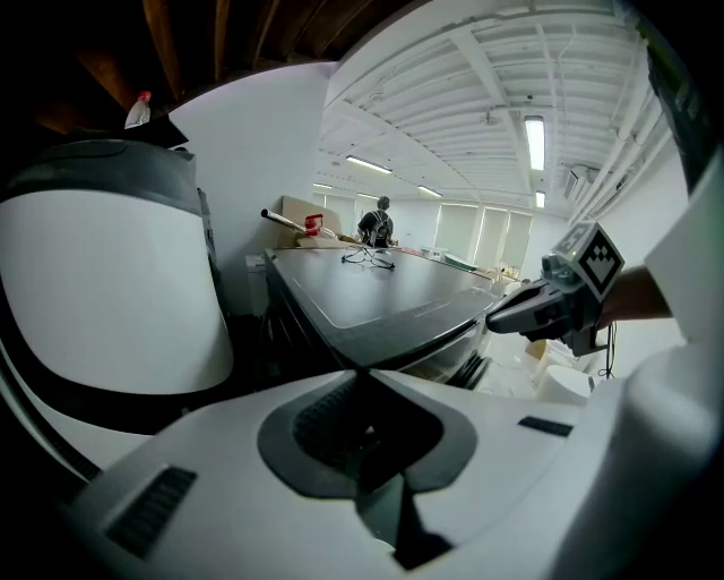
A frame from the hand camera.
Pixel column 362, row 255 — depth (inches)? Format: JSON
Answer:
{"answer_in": 21.4}
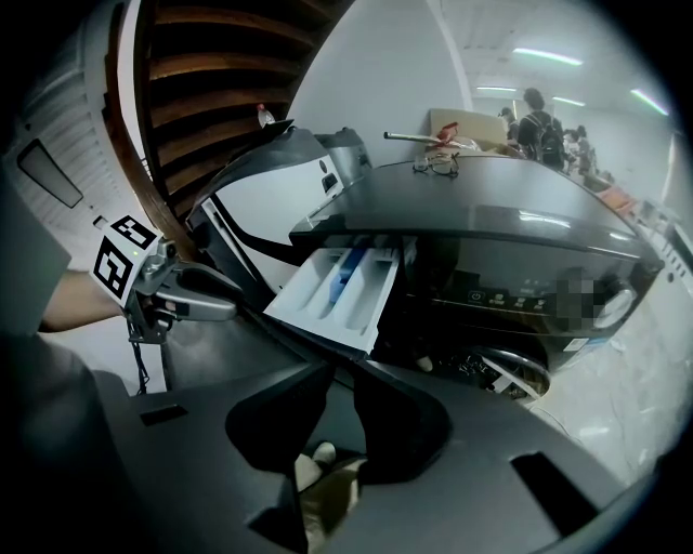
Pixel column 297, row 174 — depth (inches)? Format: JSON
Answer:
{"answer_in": 17.4}
